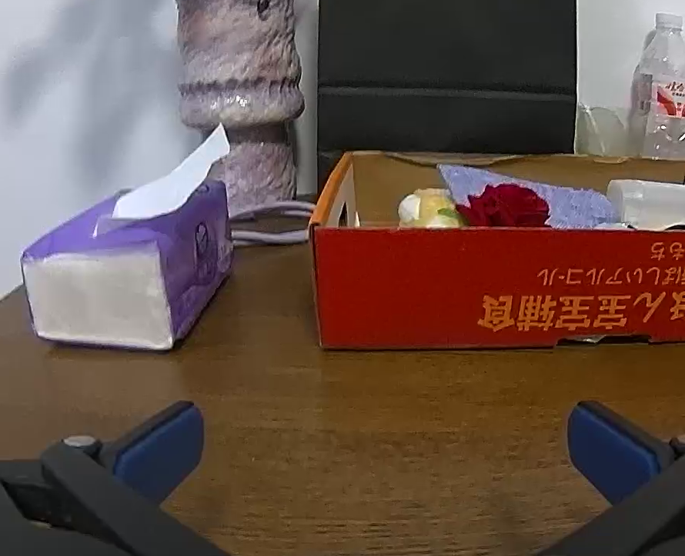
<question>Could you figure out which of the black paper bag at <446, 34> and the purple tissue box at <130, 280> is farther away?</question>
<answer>black paper bag</answer>
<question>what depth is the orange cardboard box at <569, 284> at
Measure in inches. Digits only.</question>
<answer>11.2</answer>
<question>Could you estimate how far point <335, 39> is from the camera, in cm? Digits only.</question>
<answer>51.4</answer>
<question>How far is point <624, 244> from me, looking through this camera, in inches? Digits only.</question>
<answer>10.7</answer>
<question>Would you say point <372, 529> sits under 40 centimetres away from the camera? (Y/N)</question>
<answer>Y</answer>
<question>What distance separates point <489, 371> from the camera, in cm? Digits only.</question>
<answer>28.6</answer>
